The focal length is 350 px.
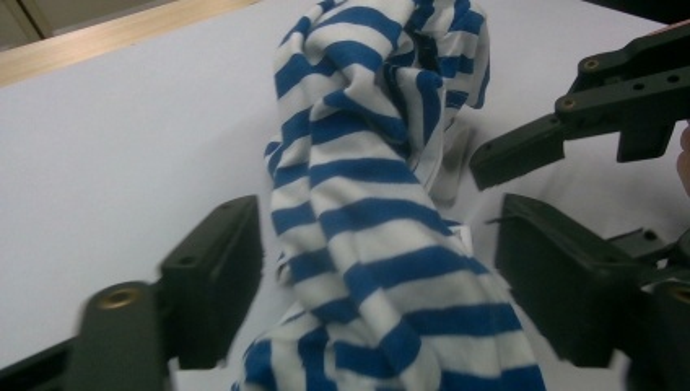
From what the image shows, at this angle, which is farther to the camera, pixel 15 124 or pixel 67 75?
pixel 67 75

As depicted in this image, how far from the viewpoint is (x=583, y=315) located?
0.062 meters

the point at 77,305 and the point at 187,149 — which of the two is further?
the point at 187,149

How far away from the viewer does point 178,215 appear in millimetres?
183

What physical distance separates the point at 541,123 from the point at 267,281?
0.140 metres

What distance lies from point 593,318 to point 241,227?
0.072 meters

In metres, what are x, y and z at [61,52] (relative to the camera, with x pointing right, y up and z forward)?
(-0.255, 0.128, 0.314)

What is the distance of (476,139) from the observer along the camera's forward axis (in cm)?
23.2

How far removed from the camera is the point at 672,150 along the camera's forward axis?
0.766 feet

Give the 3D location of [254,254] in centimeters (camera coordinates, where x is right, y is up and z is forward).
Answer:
(-2.4, -1.5, 9.1)

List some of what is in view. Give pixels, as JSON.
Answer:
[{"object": "striped garment", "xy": [375, 245]}]

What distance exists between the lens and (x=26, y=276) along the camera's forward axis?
159 mm

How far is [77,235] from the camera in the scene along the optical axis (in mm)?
173

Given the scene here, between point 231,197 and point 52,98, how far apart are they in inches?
6.34

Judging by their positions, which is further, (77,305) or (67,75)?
(67,75)

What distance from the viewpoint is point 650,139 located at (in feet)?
0.501

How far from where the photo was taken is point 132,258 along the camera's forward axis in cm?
16.7

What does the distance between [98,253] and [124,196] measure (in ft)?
0.114
